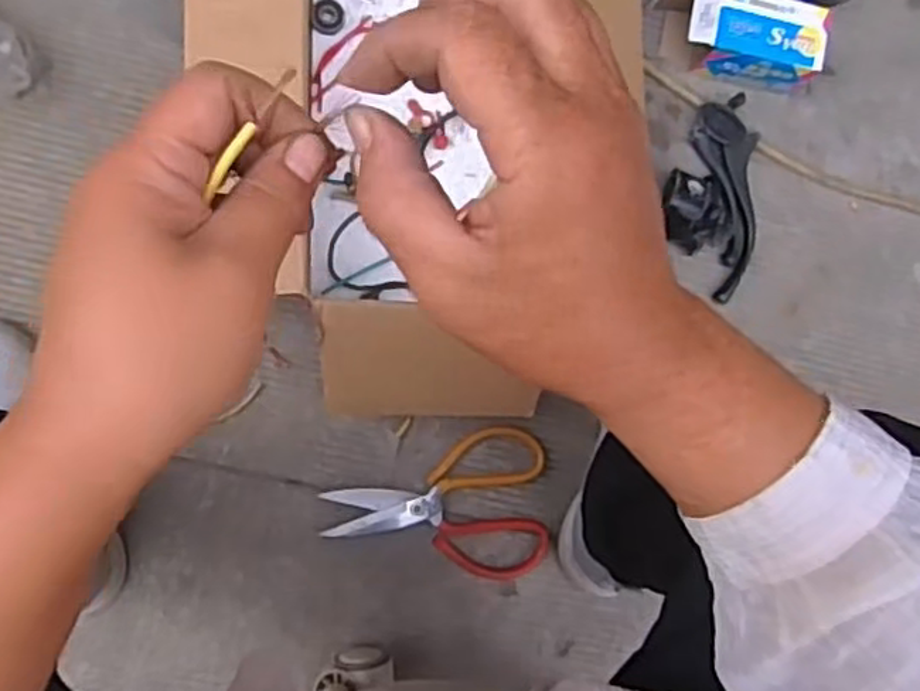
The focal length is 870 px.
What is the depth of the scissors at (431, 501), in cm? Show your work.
Edge pixels: (319, 533), (548, 533)
True span parallel to the image plane: about 20.8 cm
Span in the image = 548 - 319 = 229 px
Distance from the camera = focal length * true span / span in the image = 870 * 20.8 / 229 = 79.0 cm
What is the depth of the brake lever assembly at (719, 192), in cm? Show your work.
Edge pixels: (729, 98), (723, 304)
True span parallel to the image plane: about 19.1 cm
Span in the image = sqrt((729 - 723)^2 + (304 - 98)^2) = 206 px
Distance from the camera = focal length * true span / span in the image = 870 * 19.1 / 206 = 80.7 cm
